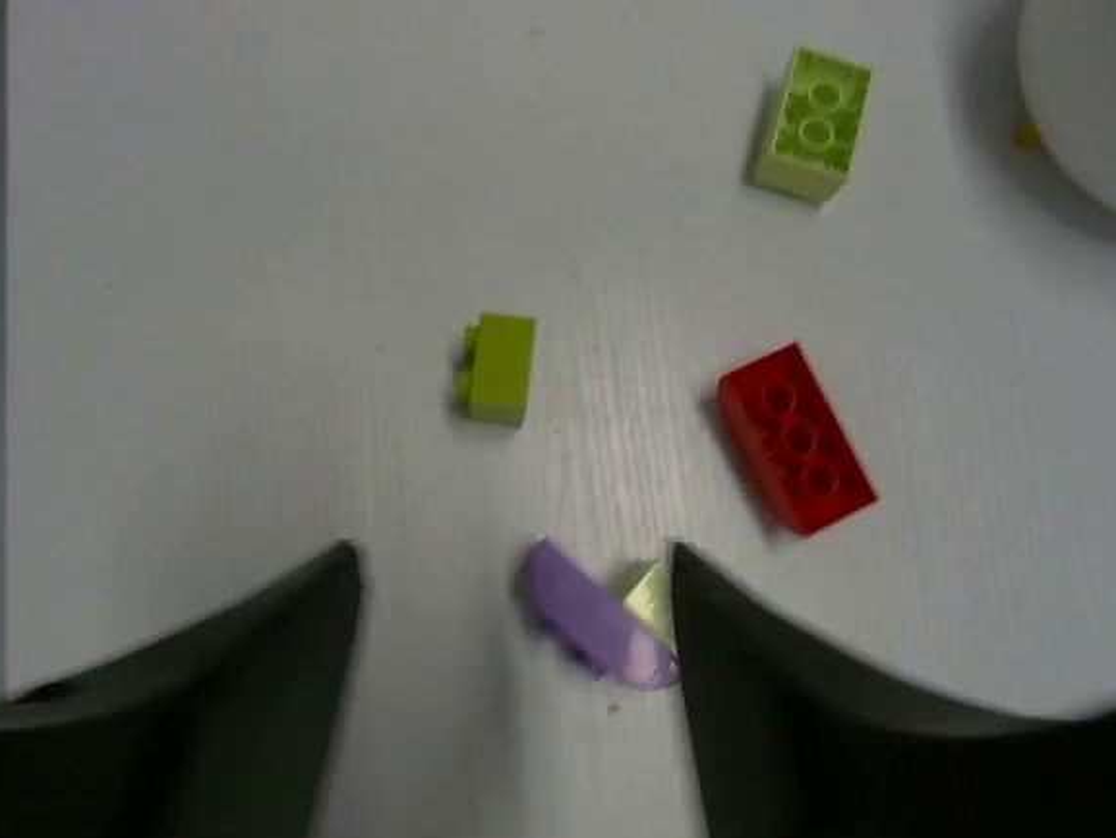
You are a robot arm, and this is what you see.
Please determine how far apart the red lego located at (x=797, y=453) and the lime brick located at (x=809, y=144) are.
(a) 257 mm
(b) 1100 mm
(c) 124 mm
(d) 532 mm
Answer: c
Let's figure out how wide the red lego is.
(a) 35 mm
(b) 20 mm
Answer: a
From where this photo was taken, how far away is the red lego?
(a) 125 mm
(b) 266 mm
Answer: b
